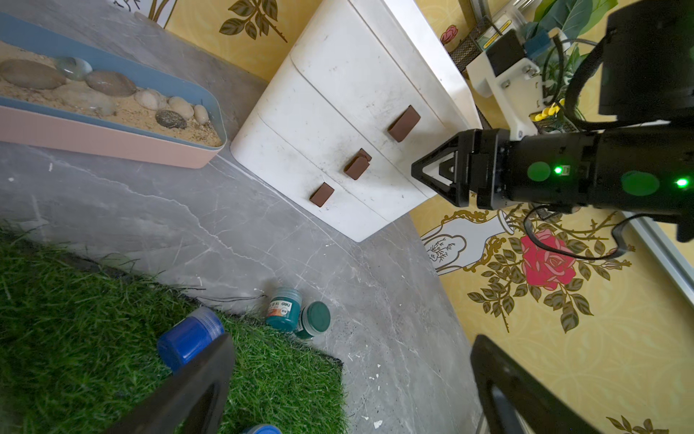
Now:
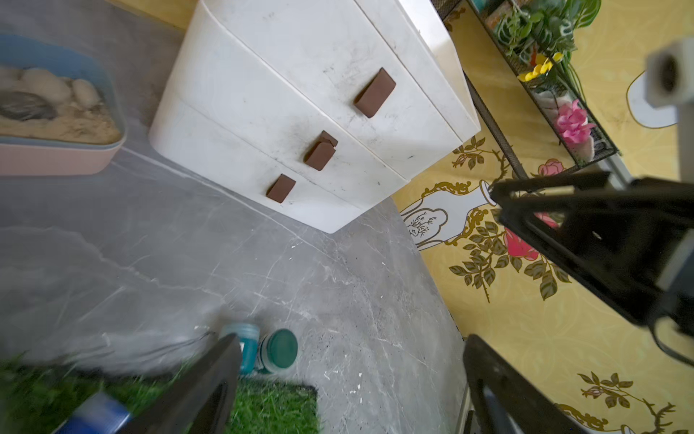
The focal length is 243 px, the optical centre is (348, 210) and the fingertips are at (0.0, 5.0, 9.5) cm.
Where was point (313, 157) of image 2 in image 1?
[351, 168]
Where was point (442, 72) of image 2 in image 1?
[458, 111]
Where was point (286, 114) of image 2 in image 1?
[335, 135]
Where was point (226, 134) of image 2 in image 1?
[288, 147]
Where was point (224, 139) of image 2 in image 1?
[286, 151]
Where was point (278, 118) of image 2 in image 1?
[329, 137]
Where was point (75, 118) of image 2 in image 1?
[195, 129]
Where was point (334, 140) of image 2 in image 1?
[369, 156]
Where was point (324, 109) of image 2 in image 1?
[364, 134]
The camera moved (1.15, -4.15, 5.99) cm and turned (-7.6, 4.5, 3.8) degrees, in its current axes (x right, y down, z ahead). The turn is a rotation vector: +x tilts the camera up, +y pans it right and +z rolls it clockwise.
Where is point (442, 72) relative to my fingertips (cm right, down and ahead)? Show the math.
In image 1: (458, 111)
Lens distortion: small
Corrected for the turn = (458, 111) rotated by (7.6, -4.5, -3.8) degrees = (434, 68)
Parallax in x = 434 - 442 = -8 px, too small to triangulate
Depth ≈ 21.6 cm
Right of the camera ≈ 8.3 cm
Down from the camera ≈ -11.5 cm
Offset = (right, down, depth) - fingertips = (8.3, -11.5, 21.6) - (0.0, 5.0, 9.5) = (8.3, -16.5, 12.1) cm
Between the fingers? no
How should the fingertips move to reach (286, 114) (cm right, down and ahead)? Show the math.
In image 1: (335, 135)
Lens distortion: small
Corrected for the turn = (335, 135) rotated by (7.6, -4.5, -3.8) degrees = (308, 99)
Parallax in x = 308 - 286 = 22 px
Pixels from centre = 308 - 348 = -40 px
Depth = (focal length · move right - pixels from centre · move ahead) / parallax = (243 · 1.15 - (-40) · 5.99) / 22 = (279.45 - (-239.6)) / 22 = 519.05 / 22 = 23.6 cm
Right of the camera ≈ -6.0 cm
Down from the camera ≈ -8.8 cm
Offset = (right, down, depth) - fingertips = (-6.0, -8.8, 23.6) - (0.0, 5.0, 9.5) = (-6.0, -13.8, 14.1) cm
Between the fingers? no
